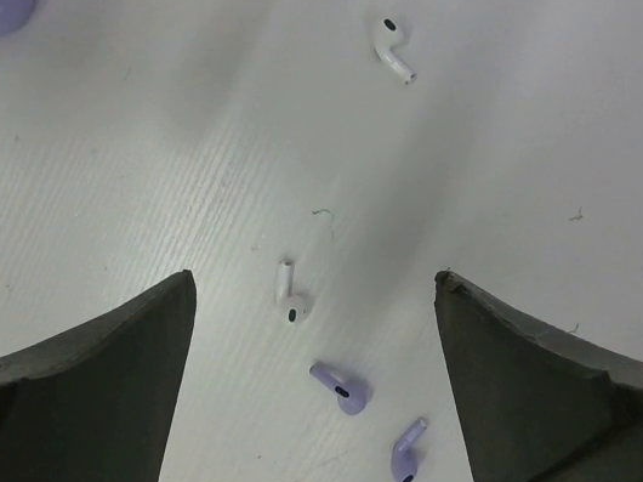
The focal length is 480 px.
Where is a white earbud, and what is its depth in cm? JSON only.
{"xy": [388, 37], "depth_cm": 22.6}
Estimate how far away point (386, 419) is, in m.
0.247
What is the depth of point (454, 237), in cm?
23.5
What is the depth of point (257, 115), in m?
0.238
